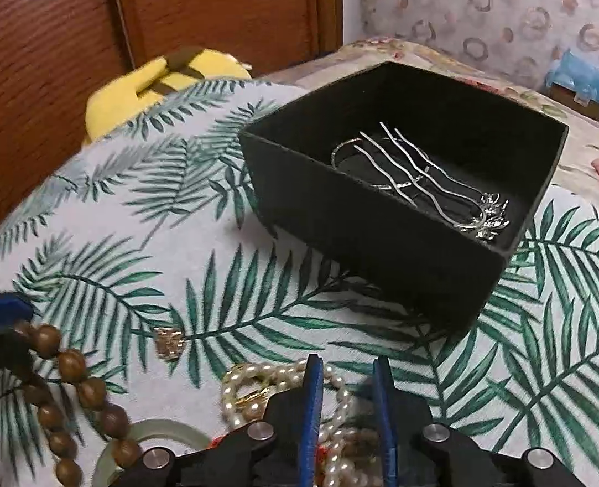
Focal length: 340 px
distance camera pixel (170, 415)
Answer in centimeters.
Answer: 12.4 cm
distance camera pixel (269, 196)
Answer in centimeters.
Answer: 17.1 cm
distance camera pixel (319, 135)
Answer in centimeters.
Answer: 19.2 cm
